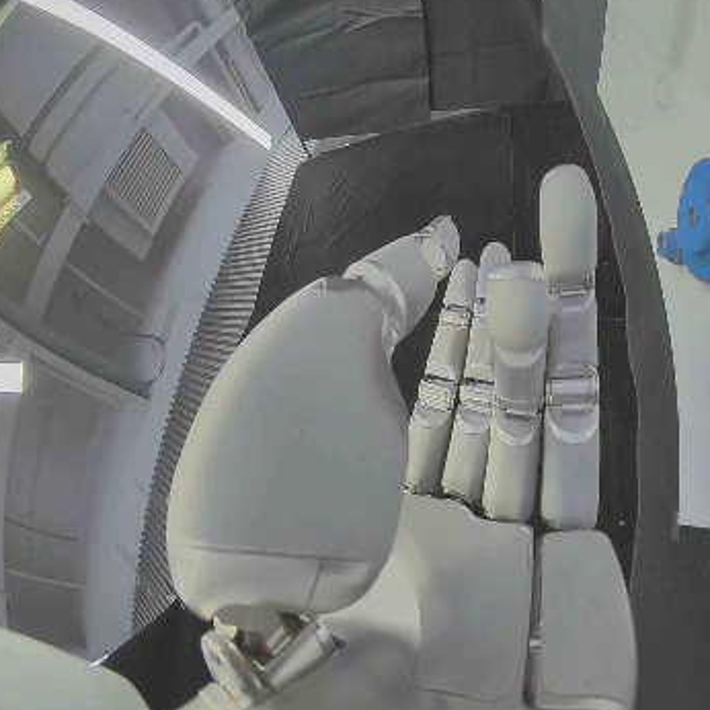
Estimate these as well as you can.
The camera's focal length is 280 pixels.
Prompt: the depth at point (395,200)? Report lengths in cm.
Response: Roughly 95.5 cm from the viewpoint.

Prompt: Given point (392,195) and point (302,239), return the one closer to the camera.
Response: The closer one is point (392,195).

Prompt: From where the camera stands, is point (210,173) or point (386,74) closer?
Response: That's point (386,74).

